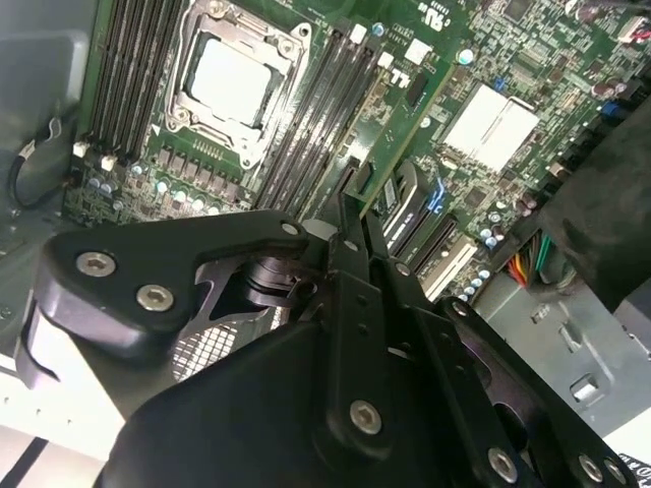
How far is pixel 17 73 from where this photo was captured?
213 mm

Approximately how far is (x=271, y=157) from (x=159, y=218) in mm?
106

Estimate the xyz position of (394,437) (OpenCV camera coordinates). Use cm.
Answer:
(1.1, 3.1, 6.3)

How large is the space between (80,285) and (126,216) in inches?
10.99

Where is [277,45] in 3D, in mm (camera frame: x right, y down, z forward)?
(-28, -119, 242)

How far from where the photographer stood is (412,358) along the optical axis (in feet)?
0.30

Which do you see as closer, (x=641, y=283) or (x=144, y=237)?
(x=144, y=237)

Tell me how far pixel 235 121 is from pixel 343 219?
6.27 inches

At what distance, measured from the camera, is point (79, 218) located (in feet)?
1.05

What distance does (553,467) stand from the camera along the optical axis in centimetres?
8.0

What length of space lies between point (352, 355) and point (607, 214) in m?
0.20

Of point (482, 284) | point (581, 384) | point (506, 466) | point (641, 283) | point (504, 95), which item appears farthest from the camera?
point (482, 284)

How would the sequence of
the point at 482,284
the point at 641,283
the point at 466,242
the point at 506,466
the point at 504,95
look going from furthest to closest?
the point at 482,284 > the point at 466,242 > the point at 504,95 > the point at 641,283 > the point at 506,466

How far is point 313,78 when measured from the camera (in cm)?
25.2

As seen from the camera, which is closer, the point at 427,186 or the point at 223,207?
the point at 427,186

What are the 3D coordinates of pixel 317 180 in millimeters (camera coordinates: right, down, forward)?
(-4, -44, 288)

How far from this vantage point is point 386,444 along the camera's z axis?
0.200 ft

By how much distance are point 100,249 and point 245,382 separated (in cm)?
3.7

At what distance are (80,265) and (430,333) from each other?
0.07m

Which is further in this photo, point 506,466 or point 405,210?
point 405,210

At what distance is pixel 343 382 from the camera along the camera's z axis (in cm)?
6.8

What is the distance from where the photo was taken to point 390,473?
2.46 inches

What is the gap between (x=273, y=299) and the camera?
0.355 feet
